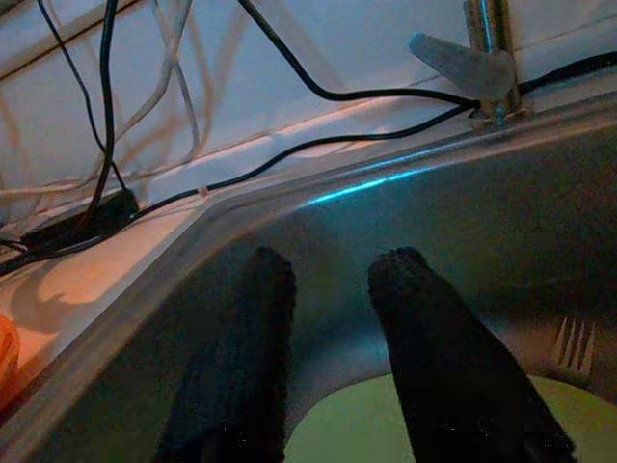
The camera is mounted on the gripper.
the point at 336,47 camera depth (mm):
340
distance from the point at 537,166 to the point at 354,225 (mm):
133
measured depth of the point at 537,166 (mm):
253
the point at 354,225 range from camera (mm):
307
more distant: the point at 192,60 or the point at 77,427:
point at 192,60
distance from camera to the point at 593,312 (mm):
286
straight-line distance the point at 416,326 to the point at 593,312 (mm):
290
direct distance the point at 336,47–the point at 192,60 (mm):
148
